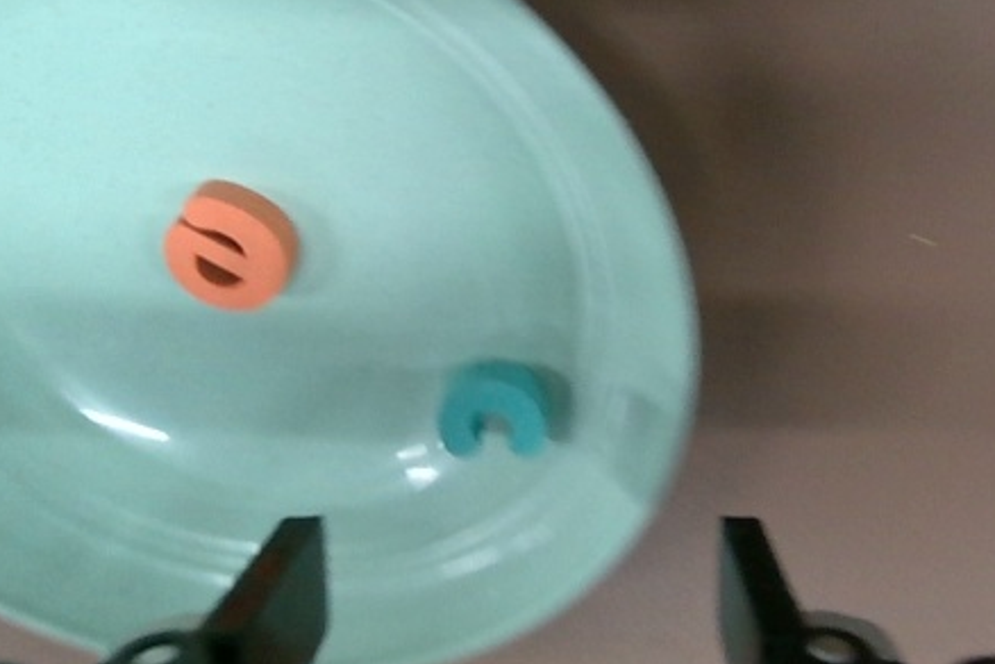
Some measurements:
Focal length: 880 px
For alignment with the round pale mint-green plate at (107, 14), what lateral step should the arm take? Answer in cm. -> 7.7 to the left
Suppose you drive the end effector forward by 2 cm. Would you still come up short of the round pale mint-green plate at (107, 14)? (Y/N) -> N
